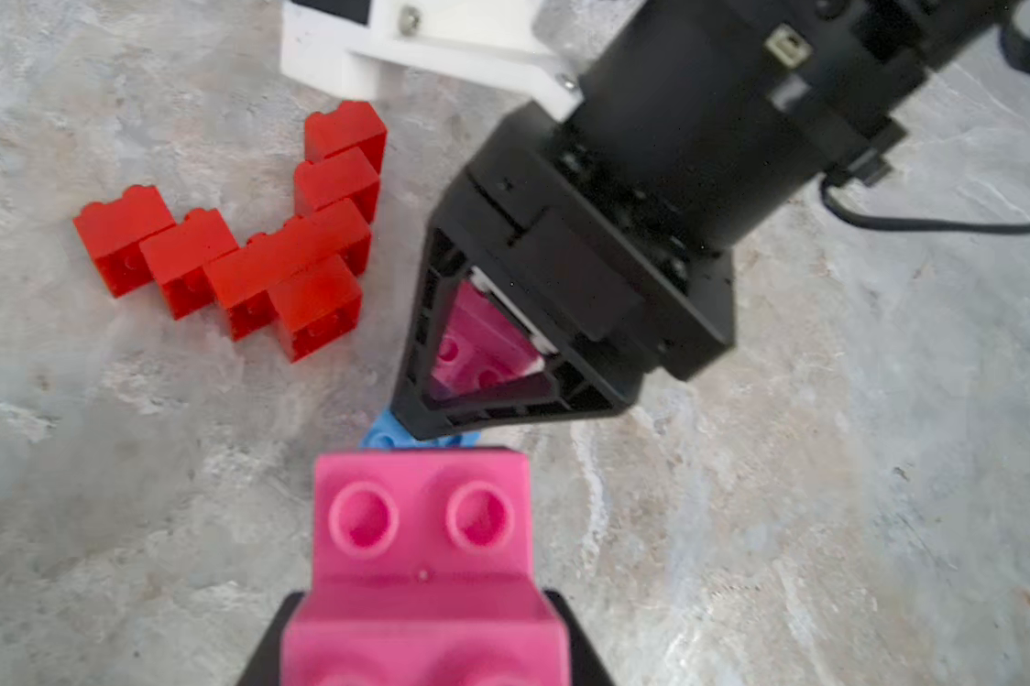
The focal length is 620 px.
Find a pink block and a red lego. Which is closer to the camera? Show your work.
Pink block: pixel (428, 655), depth ≈ 6.7 cm
Red lego: pixel (116, 223), depth ≈ 23.0 cm
Comparison: 6.7 < 23.0
Closer to the camera: pink block
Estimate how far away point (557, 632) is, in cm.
6.9
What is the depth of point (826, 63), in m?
0.121
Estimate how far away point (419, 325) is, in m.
0.177
